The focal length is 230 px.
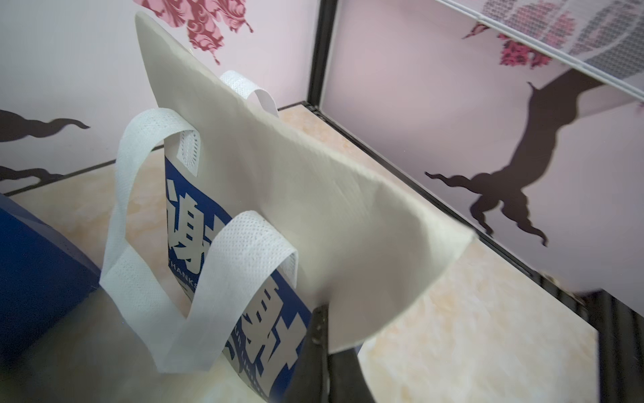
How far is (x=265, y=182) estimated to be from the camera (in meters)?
0.091

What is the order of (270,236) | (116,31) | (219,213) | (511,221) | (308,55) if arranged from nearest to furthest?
(270,236)
(219,213)
(116,31)
(511,221)
(308,55)

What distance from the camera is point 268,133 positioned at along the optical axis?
8.0 centimetres

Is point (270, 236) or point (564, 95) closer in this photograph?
point (270, 236)

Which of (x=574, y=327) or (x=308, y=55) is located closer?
(x=574, y=327)

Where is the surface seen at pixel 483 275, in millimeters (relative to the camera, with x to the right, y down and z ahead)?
(268, 128, 379)

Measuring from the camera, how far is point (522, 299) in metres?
0.363

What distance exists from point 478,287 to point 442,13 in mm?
445

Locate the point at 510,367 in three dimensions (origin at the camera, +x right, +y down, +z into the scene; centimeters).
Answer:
(24.2, 21.2, 29.3)

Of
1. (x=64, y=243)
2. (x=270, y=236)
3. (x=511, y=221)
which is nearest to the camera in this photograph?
(x=270, y=236)

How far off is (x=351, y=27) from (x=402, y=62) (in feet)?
0.499

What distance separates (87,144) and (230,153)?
0.440 metres

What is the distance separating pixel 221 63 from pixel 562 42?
0.549 metres

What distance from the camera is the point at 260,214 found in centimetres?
10.2

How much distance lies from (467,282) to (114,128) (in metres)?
0.634

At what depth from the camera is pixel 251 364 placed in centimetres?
16.2

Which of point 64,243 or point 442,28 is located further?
point 442,28

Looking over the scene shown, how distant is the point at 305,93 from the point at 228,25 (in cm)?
26.7

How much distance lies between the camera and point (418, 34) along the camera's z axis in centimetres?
44.1

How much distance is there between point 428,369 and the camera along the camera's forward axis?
0.897 feet

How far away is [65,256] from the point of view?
0.197 metres

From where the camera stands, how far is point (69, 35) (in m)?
0.292

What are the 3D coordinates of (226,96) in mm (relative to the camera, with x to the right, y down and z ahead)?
(-39, -36, 89)
